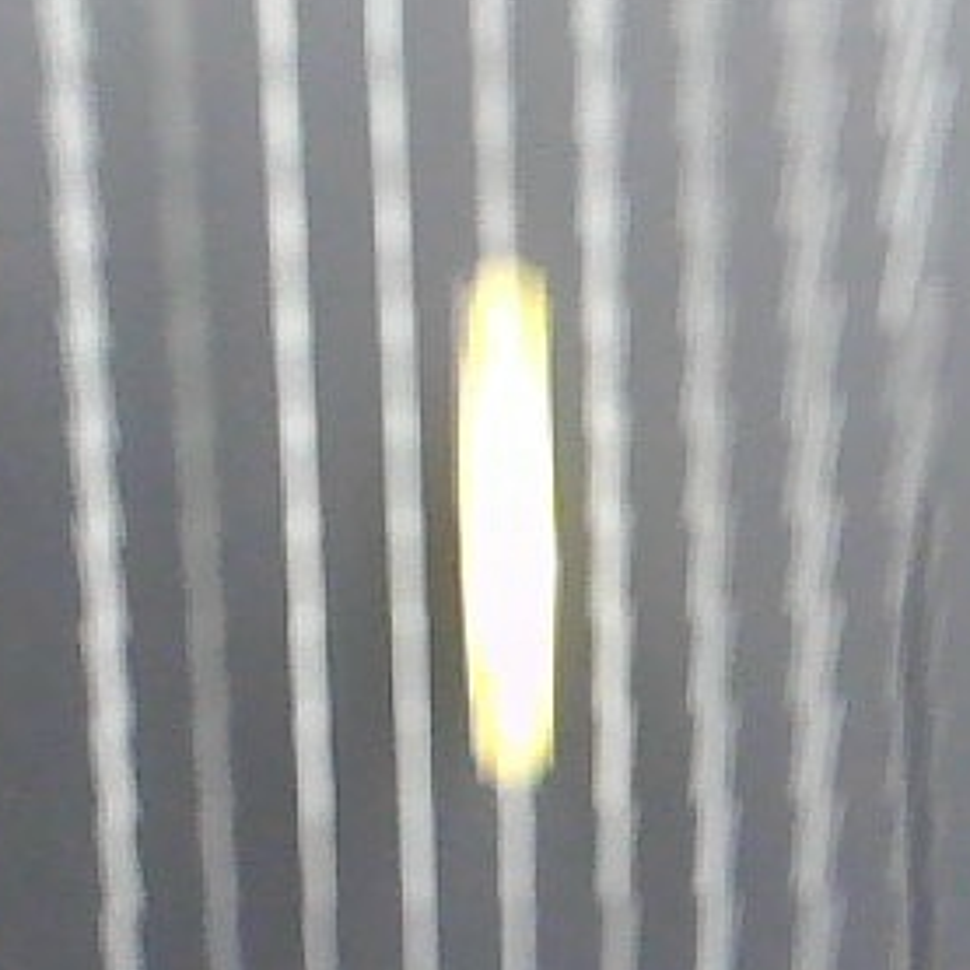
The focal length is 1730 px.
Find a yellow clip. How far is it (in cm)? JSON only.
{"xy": [502, 495], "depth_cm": 24.4}
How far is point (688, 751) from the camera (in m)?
0.28
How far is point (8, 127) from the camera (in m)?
0.26
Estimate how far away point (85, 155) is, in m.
0.26
